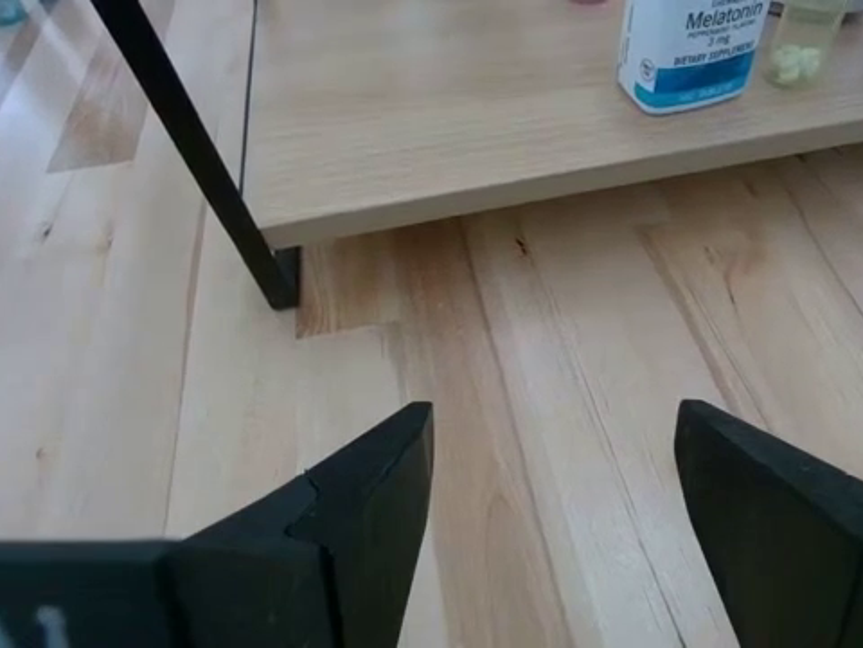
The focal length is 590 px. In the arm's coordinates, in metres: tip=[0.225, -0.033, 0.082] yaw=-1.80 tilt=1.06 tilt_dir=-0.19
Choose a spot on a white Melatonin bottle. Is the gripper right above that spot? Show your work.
White Melatonin bottle: pixel (691, 51)
Going straight down, the gripper lands at: (562, 583)
Gap right in the picture ≈ 0.055 m
Gap up in the picture ≈ 0.166 m
Picture right, in the arm's axes = (cos(yaw), sin(yaw)) = (cos(-1.80), sin(-1.80)) = (-0.227, -0.974)
Picture up, in the arm's axes = (-sin(yaw), cos(yaw)) = (0.974, -0.227)
Move = gap right * picture right + gap up * picture up = 0.055 * (-0.227, -0.974) + 0.166 * (0.974, -0.227) = (0.149, -0.091) m
Goal = tip + move = (0.225, -0.033) + (0.149, -0.091) = (0.374, -0.124) m
Length of the move = sqrt(0.149^2 + (-0.091)^2) = 0.175 m
Lined up (within 0.02 m)? 0.175 >= 0.02, so no
